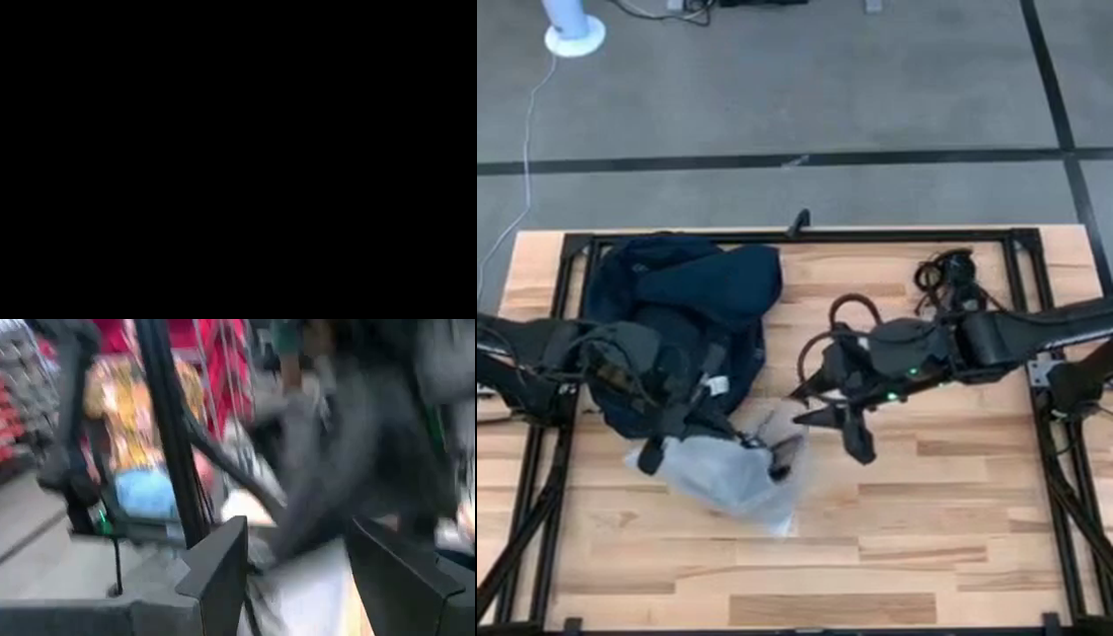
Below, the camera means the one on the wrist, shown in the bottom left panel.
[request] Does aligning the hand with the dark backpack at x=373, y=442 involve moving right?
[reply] Yes.
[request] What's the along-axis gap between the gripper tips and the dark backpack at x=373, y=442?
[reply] Looks like 1.1 inches.
